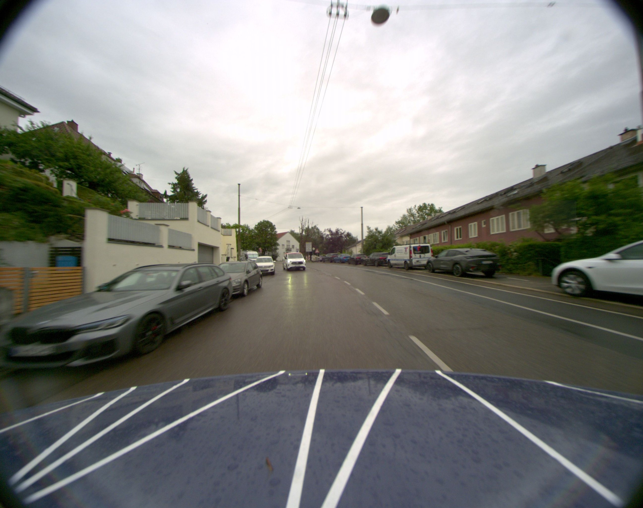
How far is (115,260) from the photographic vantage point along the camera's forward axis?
24.8 feet

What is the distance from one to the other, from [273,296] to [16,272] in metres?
7.23

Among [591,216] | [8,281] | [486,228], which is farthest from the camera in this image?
[486,228]

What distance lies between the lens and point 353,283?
1195 cm

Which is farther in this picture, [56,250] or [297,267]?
[297,267]

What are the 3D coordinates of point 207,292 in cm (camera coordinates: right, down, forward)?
(-297, 93, 582)

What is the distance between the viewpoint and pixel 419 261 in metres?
16.7

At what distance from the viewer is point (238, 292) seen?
8678 mm

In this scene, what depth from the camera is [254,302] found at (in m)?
8.53

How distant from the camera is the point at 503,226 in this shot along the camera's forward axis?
19188mm

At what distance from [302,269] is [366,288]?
54.8 feet

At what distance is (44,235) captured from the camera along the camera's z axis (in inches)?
271

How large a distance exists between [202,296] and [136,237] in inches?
210

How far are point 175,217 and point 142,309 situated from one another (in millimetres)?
10725

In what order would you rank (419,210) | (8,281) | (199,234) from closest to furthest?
(8,281), (199,234), (419,210)

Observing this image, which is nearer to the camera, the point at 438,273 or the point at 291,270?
the point at 438,273

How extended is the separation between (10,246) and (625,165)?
23037 millimetres

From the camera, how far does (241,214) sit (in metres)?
28.7

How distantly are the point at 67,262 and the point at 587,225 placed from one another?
1828 cm

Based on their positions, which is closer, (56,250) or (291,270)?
(56,250)

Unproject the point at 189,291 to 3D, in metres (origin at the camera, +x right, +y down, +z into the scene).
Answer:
(-3.01, 0.79, 5.12)

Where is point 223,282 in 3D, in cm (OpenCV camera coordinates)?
(-308, 81, 704)

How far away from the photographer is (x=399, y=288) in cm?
987
